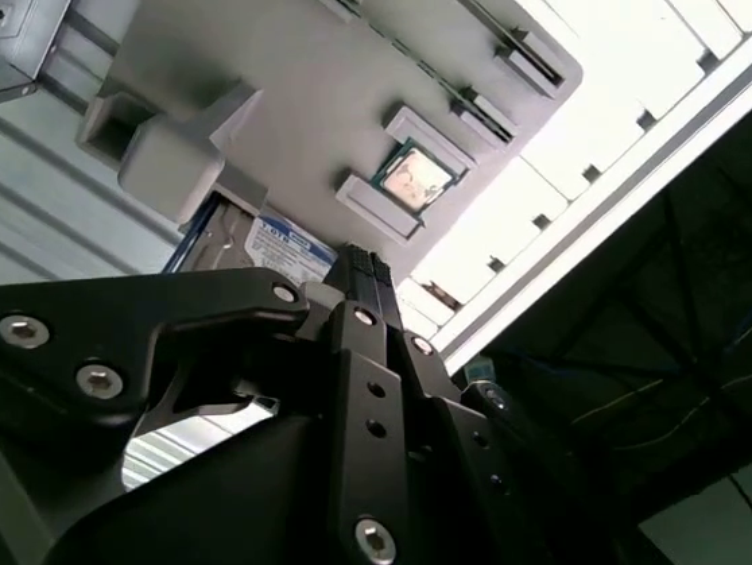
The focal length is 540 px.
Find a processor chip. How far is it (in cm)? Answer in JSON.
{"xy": [414, 180], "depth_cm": 31.5}
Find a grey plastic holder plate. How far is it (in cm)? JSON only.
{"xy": [333, 78], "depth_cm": 29.6}
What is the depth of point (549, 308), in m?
1.26
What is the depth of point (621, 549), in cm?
9.0
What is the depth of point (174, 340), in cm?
9.1
